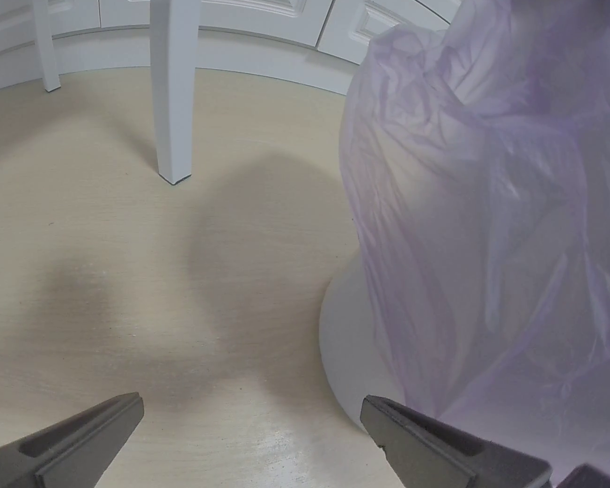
Comparing how far the spot at (234, 141) and the spot at (121, 292) are from the camera, the nearer is the spot at (121, 292).
Along the camera's viewing axis, the spot at (92, 370) is 4.3 inches out.
Of the spot at (311, 81) and the spot at (198, 263), the one in front from the camera's view is the spot at (198, 263).
The camera is separated from the spot at (27, 243) by 5.0 inches.
